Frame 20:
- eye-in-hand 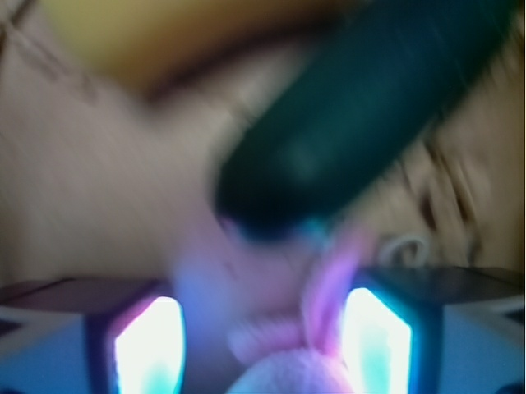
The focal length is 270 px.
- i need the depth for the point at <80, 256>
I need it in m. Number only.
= 0.057
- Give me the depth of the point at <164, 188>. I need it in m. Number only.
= 0.057
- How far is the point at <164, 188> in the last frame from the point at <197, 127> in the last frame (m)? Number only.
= 0.014
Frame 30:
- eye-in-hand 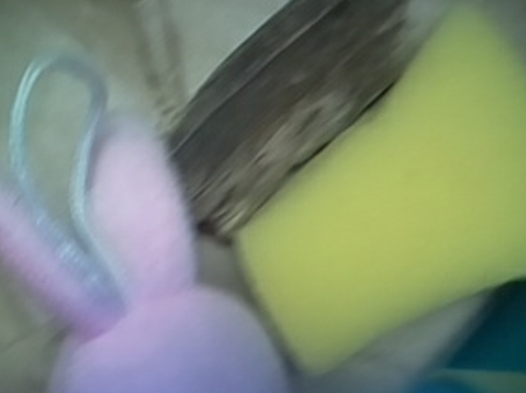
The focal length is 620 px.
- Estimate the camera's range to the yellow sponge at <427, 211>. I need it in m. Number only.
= 0.099
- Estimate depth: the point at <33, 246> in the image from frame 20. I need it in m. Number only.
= 0.057
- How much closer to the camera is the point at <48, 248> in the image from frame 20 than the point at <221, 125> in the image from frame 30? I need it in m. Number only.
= 0.052
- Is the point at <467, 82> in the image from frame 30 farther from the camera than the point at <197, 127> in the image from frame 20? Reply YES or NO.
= YES
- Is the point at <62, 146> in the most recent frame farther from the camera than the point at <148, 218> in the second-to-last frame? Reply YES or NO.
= YES
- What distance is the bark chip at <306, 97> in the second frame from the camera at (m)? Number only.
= 0.109
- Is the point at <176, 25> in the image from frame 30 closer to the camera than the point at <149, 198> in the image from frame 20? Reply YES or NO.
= NO
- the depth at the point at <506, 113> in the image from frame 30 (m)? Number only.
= 0.101
